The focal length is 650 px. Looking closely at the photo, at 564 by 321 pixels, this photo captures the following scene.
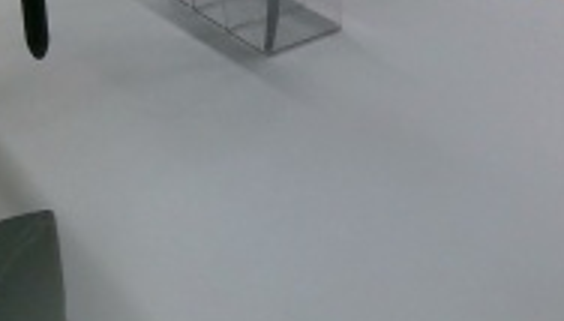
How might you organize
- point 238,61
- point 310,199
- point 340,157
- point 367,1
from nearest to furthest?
point 310,199 → point 340,157 → point 238,61 → point 367,1

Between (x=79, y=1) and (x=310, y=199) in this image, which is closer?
(x=310, y=199)

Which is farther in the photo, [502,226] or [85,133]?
[85,133]

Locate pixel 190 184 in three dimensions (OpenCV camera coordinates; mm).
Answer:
(-39, 11, 284)

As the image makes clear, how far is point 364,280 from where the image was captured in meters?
0.231

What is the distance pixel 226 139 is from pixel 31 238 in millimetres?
239

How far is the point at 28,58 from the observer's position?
1.291 ft

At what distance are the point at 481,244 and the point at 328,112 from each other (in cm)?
11.2

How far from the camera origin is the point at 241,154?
0.986 ft

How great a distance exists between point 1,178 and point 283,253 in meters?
0.139

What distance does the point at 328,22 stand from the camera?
38.8 cm

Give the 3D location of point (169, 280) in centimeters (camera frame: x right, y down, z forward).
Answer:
(-4.1, 4.4, 23.8)

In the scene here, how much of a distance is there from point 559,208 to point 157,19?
27.9cm

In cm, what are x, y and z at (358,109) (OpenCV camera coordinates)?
(3.8, -2.5, 32.5)

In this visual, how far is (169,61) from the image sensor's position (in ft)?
1.241

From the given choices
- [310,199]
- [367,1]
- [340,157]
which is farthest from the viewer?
[367,1]

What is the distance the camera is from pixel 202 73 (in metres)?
0.365

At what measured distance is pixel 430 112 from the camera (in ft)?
1.046

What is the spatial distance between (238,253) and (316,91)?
12.3 cm

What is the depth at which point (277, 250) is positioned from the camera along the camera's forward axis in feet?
0.812

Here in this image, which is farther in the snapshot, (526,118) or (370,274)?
(526,118)

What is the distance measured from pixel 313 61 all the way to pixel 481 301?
0.188m

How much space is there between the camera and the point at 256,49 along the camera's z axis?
384 millimetres
